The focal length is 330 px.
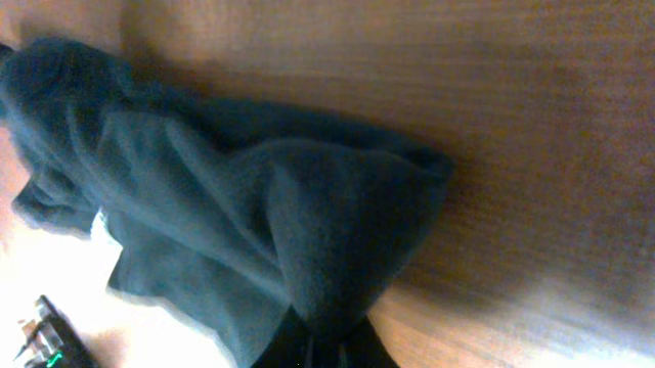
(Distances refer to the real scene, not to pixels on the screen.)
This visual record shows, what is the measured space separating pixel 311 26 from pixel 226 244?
3.02 inches

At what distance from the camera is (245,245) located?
0.113 meters

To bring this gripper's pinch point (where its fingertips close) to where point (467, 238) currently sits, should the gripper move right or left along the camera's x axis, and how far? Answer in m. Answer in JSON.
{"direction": "right", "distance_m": 0.035}

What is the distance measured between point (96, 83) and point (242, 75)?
0.092 m

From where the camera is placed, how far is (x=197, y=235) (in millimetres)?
123

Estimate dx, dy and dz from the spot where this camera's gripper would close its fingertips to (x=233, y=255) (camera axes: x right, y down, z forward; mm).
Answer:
(-32, -9, 23)

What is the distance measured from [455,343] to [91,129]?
17.0cm

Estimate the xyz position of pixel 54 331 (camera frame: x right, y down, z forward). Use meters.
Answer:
(-0.406, 0.225, 0.495)

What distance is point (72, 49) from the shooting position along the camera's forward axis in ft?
0.539

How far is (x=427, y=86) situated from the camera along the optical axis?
0.251 feet

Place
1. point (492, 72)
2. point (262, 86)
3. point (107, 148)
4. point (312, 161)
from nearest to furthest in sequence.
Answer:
point (492, 72)
point (312, 161)
point (262, 86)
point (107, 148)

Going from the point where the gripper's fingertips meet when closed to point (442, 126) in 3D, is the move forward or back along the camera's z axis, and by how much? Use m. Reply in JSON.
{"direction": "back", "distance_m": 0.018}

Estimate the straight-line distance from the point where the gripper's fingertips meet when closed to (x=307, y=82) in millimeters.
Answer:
65

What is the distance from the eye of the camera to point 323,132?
95 millimetres

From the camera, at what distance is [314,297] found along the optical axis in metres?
0.081

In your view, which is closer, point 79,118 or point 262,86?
point 262,86

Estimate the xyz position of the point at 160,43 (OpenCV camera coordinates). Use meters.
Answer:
(-0.071, -0.060, 0.142)

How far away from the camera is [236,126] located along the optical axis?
11.1 centimetres

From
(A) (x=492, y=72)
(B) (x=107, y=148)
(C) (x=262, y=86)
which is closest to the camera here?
(A) (x=492, y=72)

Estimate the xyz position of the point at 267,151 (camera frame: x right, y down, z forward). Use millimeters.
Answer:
(-17, -9, 97)

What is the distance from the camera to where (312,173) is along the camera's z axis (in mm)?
87

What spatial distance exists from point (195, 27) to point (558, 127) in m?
0.121

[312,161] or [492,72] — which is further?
[312,161]

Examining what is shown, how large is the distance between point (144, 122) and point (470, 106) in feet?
0.388

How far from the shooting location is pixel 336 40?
0.088m

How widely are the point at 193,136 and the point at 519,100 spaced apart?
0.098 metres

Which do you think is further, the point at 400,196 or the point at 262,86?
the point at 262,86
